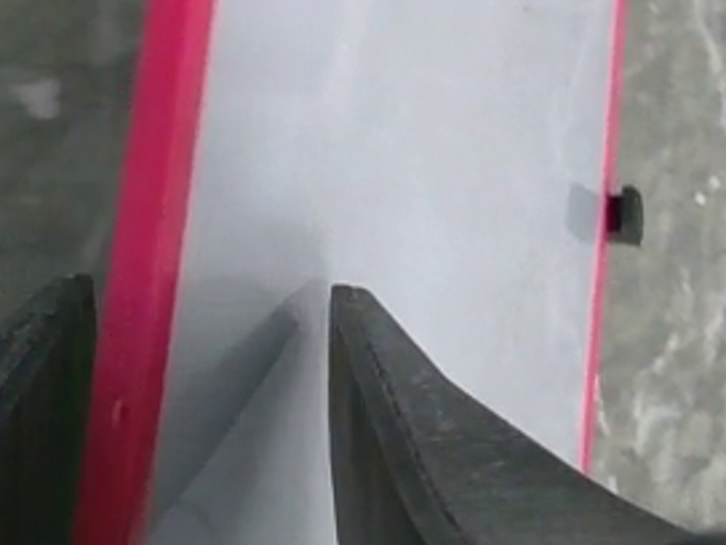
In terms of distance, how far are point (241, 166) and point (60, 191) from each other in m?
0.172

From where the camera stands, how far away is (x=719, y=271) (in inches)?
17.76

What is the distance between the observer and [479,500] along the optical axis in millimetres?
84

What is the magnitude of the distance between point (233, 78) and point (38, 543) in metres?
0.058

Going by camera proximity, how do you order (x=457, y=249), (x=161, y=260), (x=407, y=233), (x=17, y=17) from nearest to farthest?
(x=161, y=260) < (x=407, y=233) < (x=457, y=249) < (x=17, y=17)

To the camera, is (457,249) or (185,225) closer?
(185,225)

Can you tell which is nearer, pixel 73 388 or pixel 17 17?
pixel 73 388

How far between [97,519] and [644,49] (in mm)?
352

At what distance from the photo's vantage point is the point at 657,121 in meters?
0.434

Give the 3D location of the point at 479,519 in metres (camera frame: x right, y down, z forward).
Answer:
(0.008, 0.016, 0.080)

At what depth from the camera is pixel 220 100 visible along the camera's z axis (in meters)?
0.136

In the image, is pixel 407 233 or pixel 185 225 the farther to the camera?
pixel 407 233

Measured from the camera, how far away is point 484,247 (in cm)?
25.4

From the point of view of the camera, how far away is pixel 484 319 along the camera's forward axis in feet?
0.851

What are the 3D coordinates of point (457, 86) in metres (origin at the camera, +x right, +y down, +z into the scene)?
(0.018, -0.036, 0.223)

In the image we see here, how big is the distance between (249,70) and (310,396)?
0.169 ft

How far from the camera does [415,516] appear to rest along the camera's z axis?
0.081 meters

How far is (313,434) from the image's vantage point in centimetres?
17.2

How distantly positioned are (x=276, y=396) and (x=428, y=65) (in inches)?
2.98

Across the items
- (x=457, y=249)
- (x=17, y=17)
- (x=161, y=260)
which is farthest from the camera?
(x=17, y=17)

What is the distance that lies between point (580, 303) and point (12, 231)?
0.557 feet

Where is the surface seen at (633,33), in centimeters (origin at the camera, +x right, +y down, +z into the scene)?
(9.8, -8.8, 42.7)

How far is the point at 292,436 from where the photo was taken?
165mm
